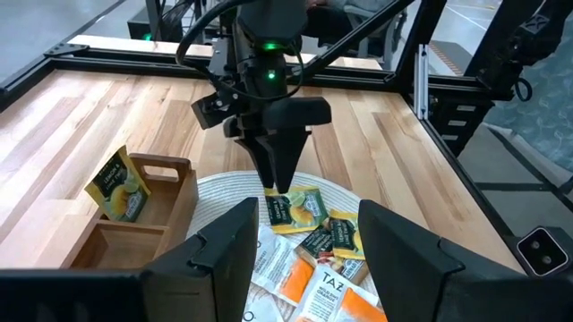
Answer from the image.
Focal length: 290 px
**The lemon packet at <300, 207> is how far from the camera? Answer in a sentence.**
In camera coordinates, the lemon packet at <300, 207> has a depth of 36.9 cm.

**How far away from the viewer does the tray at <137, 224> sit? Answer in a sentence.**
In camera coordinates, the tray at <137, 224> has a depth of 27.6 cm.

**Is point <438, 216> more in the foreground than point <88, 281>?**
No.

